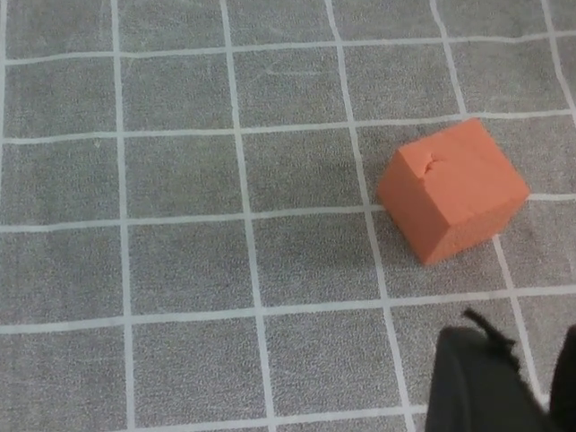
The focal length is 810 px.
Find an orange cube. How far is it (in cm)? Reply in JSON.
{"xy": [451, 187], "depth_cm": 28.6}
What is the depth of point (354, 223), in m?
0.317
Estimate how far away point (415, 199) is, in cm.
29.5
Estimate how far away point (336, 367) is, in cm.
28.9
